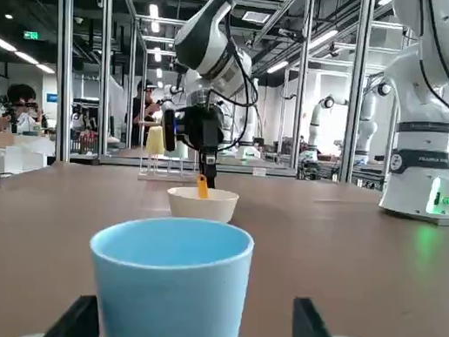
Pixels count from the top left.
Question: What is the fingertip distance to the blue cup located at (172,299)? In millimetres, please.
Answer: 33 millimetres

